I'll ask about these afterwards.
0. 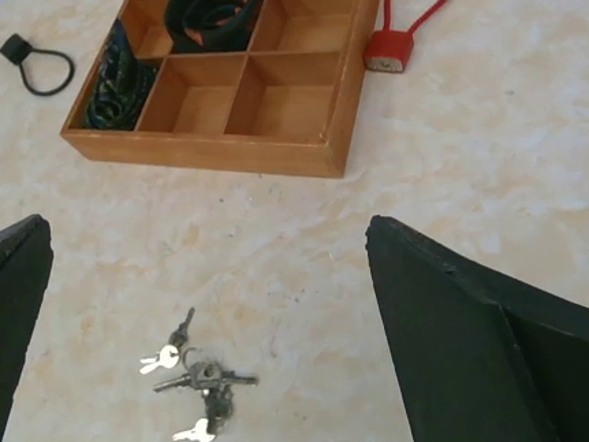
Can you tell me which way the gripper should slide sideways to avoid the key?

right

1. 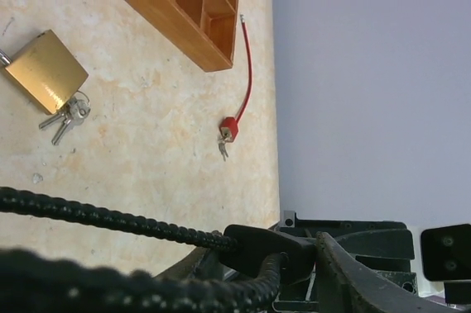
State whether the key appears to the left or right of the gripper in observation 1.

left

